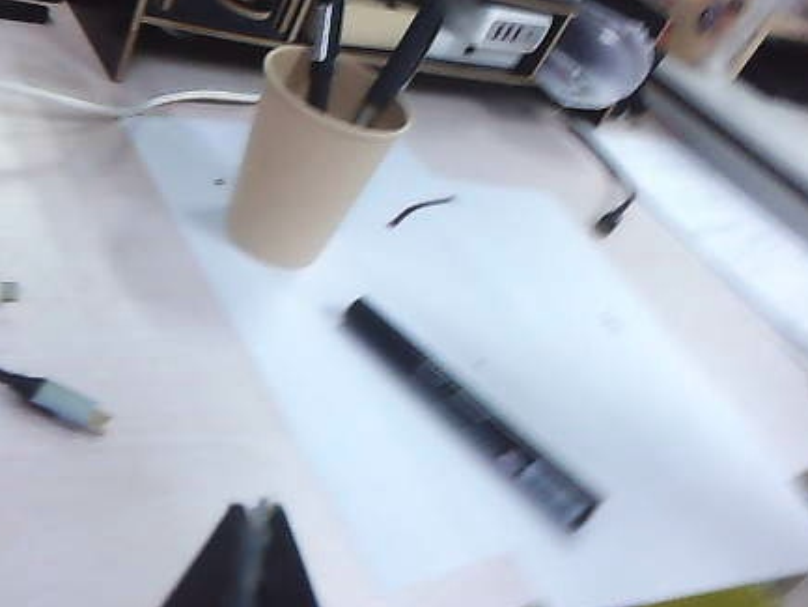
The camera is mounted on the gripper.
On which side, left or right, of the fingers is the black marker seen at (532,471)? Right.
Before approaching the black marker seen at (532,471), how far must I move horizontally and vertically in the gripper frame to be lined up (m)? Right 0.089 m and down 0.201 m.
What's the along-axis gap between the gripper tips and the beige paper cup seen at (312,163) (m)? 0.280 m.
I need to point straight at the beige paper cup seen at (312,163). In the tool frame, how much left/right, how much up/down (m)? Left 0.007 m and down 0.095 m.
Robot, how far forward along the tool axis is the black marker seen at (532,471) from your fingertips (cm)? 19.8 cm.
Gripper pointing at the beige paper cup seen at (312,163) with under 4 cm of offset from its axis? No.
